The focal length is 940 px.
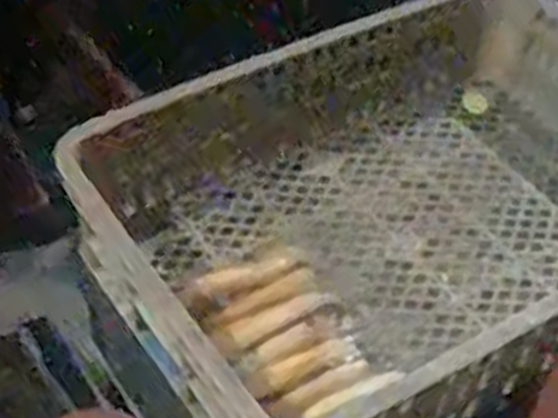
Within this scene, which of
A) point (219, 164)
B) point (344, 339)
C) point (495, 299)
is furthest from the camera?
point (219, 164)

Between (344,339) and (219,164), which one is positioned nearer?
(344,339)

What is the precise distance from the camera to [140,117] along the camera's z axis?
99.8cm

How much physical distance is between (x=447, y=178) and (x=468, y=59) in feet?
0.59

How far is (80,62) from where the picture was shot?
96.8 centimetres

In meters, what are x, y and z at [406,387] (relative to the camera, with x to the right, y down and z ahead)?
(0.104, 0.144, 0.744)

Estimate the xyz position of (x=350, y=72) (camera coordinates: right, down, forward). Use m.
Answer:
(0.086, -0.159, 1.132)

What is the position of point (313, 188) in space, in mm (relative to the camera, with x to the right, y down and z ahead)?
(42, -22, 1100)

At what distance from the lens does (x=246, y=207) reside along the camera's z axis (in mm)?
1065

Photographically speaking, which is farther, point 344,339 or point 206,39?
point 206,39

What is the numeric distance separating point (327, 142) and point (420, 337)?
0.973 feet

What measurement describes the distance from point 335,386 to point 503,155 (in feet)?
1.55

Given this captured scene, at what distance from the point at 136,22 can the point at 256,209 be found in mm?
241

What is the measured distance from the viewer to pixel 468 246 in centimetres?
104.4

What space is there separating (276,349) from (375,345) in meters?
0.13

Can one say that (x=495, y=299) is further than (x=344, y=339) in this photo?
Yes

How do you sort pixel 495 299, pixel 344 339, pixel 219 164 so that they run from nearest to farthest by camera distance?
1. pixel 344 339
2. pixel 495 299
3. pixel 219 164

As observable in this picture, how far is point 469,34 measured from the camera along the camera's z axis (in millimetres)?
1181

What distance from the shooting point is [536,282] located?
3.261 ft

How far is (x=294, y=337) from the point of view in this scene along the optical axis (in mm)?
846

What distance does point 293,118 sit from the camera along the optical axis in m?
1.11

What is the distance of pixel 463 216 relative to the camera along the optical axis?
1071mm

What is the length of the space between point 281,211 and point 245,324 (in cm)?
22.8
